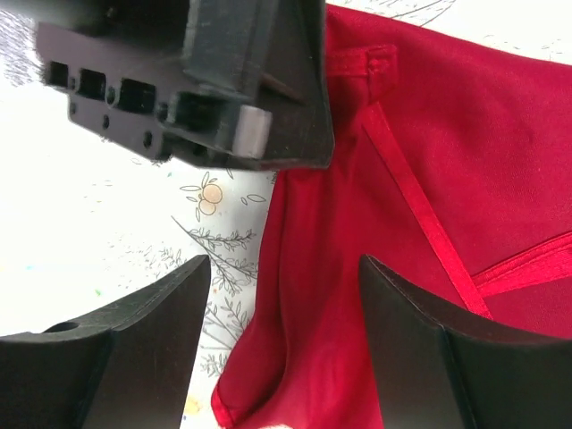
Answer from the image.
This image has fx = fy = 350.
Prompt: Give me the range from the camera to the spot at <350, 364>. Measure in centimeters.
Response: 17.6 centimeters

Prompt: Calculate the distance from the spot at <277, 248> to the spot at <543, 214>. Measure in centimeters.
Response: 12.6 centimeters

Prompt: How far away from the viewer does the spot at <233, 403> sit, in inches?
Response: 7.4 inches

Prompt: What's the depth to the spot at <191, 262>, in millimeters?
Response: 133 millimeters

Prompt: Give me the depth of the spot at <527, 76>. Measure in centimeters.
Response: 14.5 centimeters

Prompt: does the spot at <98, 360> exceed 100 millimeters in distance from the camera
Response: no

